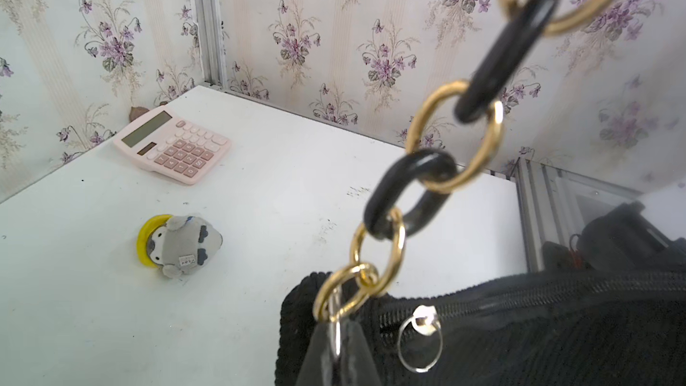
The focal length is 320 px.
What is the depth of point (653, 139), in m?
0.58
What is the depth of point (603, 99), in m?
0.58
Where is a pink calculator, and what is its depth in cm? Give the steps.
Pixel: (168, 145)
Edge pixels: (127, 125), (212, 166)
Size in pixels = sqrt((212 - 127)^2 + (166 - 125)^2) = 94 px
True size: about 15.5 cm
Distance = focal length * true size / size in pixels = 320 * 15.5 / 94 = 52.8 cm
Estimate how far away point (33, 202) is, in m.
0.44
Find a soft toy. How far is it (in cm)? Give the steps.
Pixel: (178, 241)
Edge pixels: (151, 218), (199, 266)
Size in pixels = sqrt((199 - 151)^2 + (266 - 218)^2) = 68 px
True size: about 8.0 cm
Distance = focal length * true size / size in pixels = 320 * 8.0 / 68 = 37.6 cm
